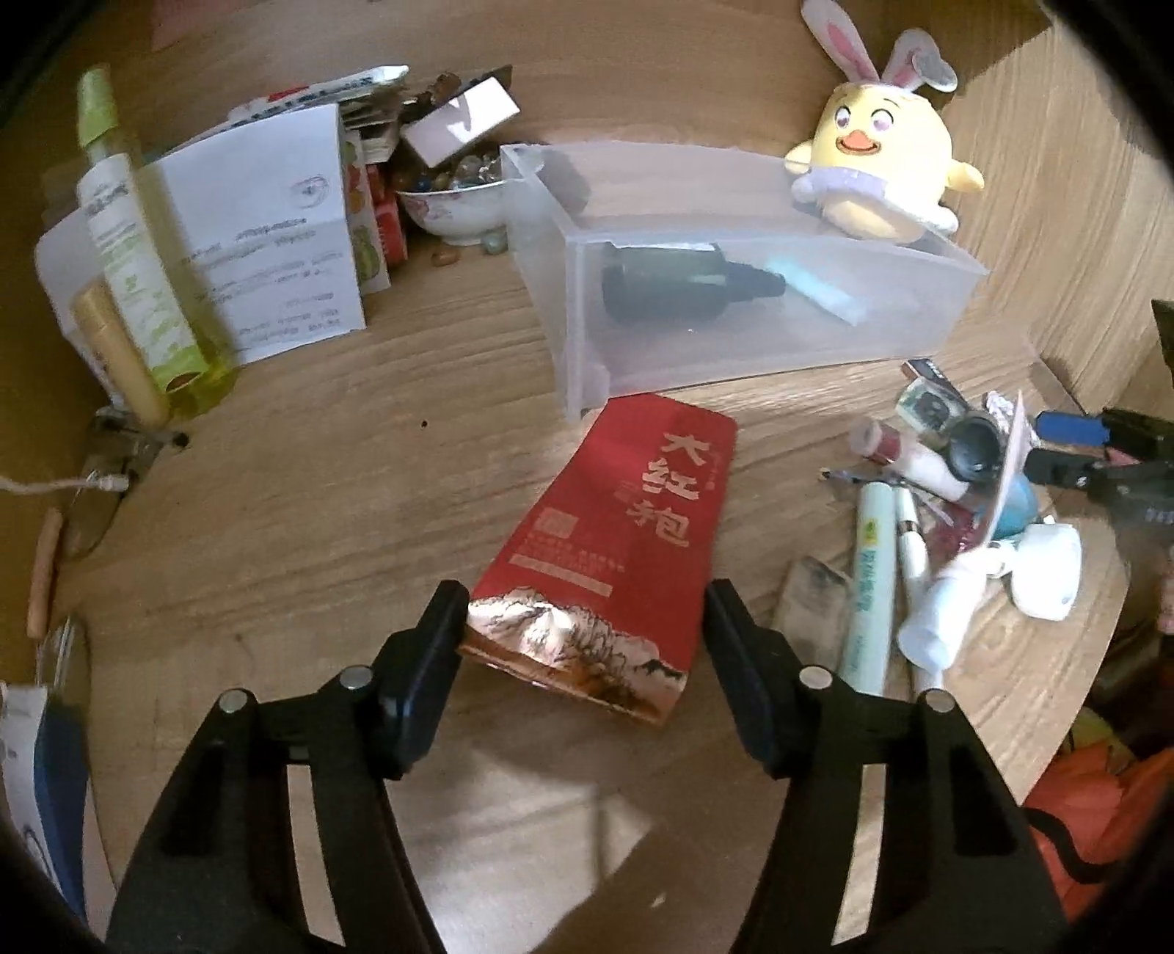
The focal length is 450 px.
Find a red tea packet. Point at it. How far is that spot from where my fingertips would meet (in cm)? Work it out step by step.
Where the fingertips would meet: at (586, 592), depth ≈ 13.1 cm
Red tea packet: at (624, 543), depth ≈ 12.4 cm
Forward = object depth − fingertip depth = 12.4 − 13.1 = -0.7 cm
Right of the fingertips ≈ 1.0 cm
Down from the fingertips ≈ -1.6 cm
Straight-line distance = √(forward² + right² + down²) = √((-0.7)² + 1.0² + (-1.6)²) = 2.0 cm
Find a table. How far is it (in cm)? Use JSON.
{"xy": [308, 514], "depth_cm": 15.0}
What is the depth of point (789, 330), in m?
0.178
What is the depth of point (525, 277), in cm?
23.0
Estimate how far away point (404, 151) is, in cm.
22.0
